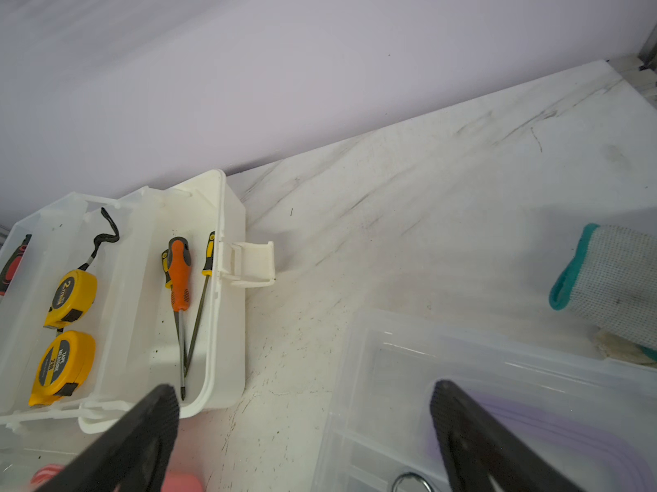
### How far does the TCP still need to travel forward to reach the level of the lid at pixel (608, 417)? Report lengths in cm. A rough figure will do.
6 centimetres

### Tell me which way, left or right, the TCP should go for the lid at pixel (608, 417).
right

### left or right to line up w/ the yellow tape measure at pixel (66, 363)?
left

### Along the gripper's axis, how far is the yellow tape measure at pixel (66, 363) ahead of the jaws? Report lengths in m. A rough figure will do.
0.14 metres

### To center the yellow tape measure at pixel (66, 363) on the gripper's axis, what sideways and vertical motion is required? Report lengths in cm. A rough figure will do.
left by 25 centimetres; down by 15 centimetres

